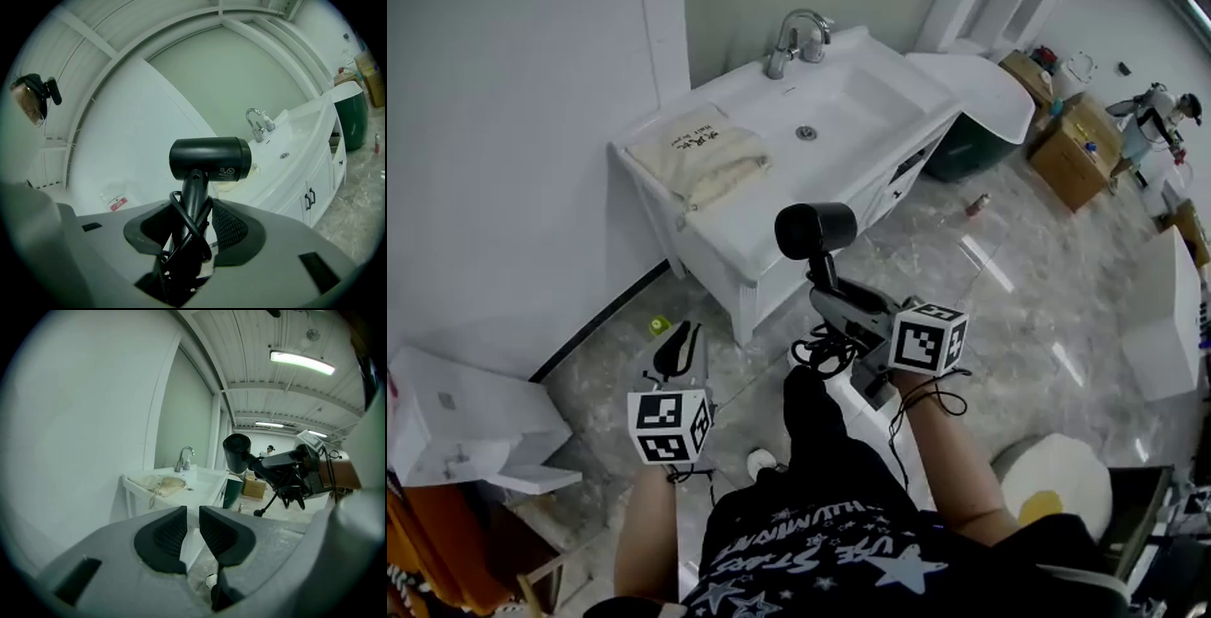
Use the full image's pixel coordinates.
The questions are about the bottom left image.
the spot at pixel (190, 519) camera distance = 270 millimetres.
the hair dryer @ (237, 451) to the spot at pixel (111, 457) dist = 599 millimetres.
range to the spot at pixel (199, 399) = 1468 millimetres.
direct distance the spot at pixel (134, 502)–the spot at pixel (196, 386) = 1840 millimetres.
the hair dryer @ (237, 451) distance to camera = 200 millimetres.
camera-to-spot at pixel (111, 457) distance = 410 millimetres.
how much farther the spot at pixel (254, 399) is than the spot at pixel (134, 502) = 1819 millimetres.
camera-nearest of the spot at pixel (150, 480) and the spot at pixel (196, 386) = The spot at pixel (150, 480).
